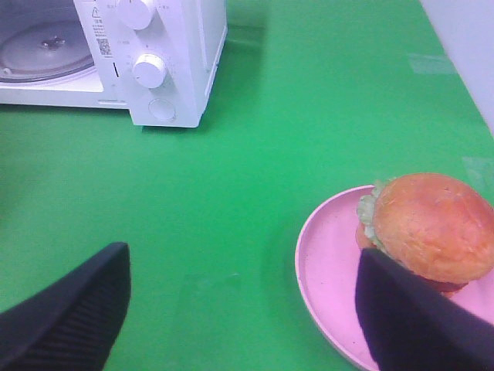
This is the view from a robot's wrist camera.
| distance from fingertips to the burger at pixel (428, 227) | 21.1 cm |
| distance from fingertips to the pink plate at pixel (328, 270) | 28.1 cm |
